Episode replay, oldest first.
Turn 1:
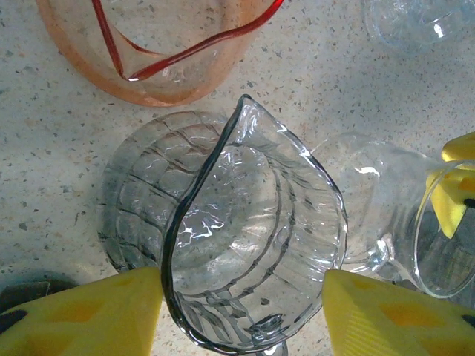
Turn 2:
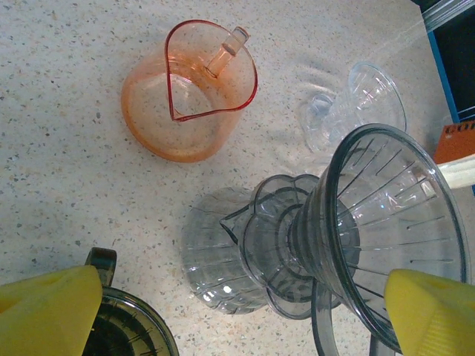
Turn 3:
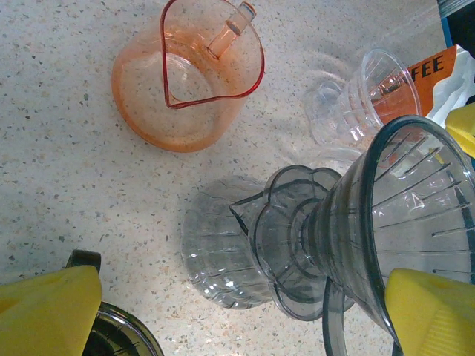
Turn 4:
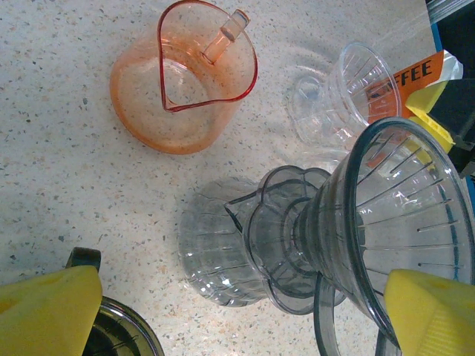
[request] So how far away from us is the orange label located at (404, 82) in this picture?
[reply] It's about 0.384 m away.
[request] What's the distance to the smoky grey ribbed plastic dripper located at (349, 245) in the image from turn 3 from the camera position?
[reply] I'd say 0.108 m.
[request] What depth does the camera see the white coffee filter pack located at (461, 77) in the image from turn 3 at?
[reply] It's about 0.341 m away.
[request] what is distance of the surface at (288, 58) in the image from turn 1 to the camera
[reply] The surface at (288, 58) in the image from turn 1 sits about 0.205 m away.
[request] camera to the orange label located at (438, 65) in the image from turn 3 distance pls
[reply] It's roughly 0.351 m from the lens.
